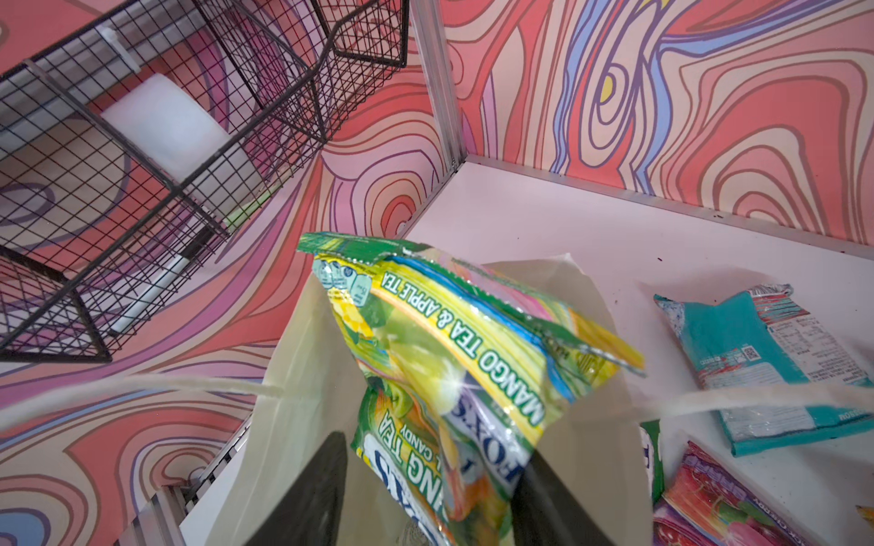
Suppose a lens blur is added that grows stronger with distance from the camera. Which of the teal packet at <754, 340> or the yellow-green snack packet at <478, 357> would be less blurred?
The yellow-green snack packet
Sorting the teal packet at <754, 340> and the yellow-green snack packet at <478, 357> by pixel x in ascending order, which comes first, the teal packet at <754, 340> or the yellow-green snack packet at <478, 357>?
The yellow-green snack packet
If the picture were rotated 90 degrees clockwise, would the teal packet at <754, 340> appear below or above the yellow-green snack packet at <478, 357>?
Below
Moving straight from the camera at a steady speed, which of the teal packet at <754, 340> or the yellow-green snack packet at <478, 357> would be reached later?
The teal packet
